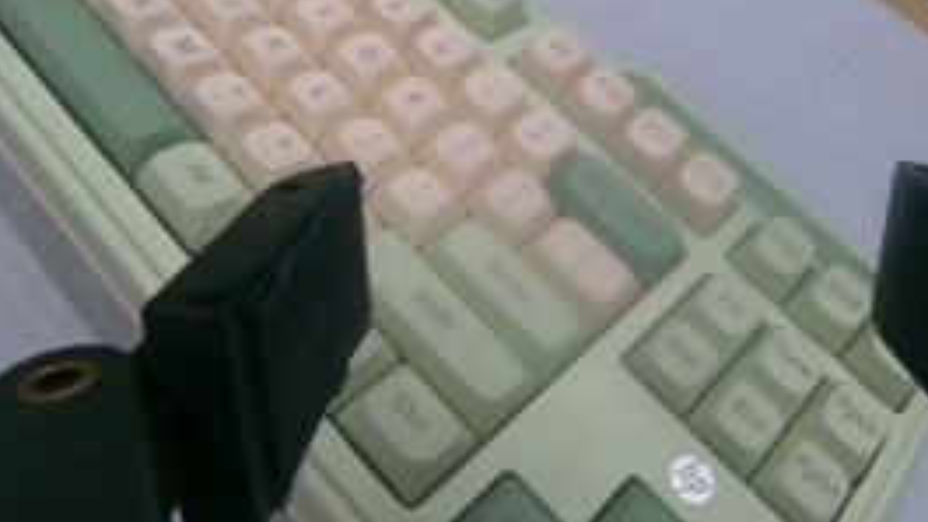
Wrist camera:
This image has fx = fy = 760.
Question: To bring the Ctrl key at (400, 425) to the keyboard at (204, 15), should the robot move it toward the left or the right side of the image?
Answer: Left.

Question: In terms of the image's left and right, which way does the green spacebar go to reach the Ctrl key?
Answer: Right.

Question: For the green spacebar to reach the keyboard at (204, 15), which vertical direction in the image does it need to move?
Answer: Up.

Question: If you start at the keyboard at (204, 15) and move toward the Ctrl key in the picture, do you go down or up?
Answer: Down.

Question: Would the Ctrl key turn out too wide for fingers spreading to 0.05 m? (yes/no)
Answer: No.

